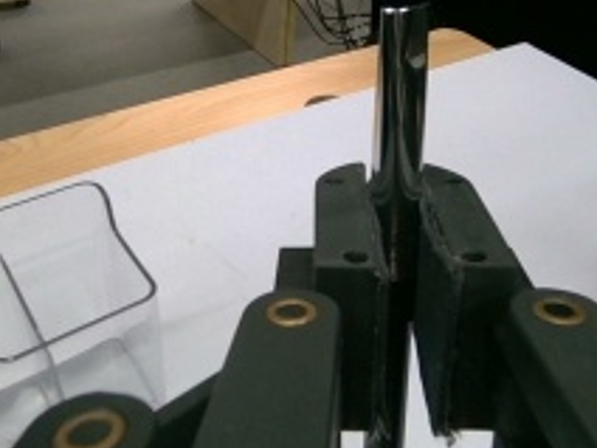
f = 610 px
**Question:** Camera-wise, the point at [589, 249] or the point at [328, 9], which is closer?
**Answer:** point at [589, 249]

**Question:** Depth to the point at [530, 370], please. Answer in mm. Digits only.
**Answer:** 65

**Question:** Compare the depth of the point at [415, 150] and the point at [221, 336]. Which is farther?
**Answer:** point at [221, 336]

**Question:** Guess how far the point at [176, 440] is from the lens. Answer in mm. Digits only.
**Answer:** 66

